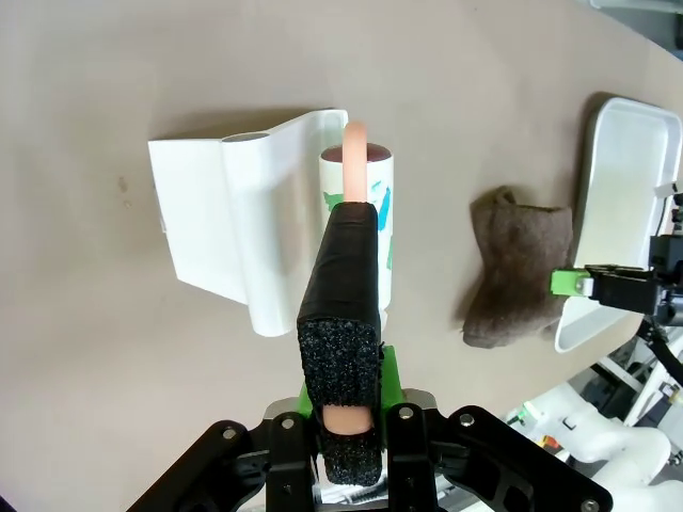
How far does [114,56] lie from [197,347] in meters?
0.227

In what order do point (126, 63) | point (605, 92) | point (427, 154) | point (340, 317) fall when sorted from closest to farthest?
point (340, 317) < point (126, 63) < point (427, 154) < point (605, 92)

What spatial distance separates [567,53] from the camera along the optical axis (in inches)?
12.20

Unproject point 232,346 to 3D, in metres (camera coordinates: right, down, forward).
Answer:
(-0.098, 0.059, 0.308)

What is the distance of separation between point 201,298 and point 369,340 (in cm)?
21.8

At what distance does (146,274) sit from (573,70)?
44.9cm

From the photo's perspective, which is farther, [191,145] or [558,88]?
[558,88]

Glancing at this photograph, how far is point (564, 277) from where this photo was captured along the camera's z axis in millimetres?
309

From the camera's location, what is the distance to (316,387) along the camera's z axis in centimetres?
10.2

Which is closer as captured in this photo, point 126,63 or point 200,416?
point 126,63

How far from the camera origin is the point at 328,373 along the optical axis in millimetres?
100

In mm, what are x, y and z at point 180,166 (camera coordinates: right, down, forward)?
(-99, -64, 206)

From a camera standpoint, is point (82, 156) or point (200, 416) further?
point (200, 416)

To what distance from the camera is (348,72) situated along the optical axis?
24.6cm

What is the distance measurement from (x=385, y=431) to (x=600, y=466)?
2.815 ft

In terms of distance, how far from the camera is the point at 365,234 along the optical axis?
13.2 centimetres

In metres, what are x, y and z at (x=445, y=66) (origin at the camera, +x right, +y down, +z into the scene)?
(0.077, -0.167, 0.271)

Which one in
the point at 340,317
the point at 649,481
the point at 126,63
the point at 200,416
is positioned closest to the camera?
the point at 340,317

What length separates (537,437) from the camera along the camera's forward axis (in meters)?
0.823

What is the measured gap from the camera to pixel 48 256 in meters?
0.214

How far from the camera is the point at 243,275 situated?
0.637 feet

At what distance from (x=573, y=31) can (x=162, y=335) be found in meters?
0.491

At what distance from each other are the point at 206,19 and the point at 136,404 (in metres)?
0.310
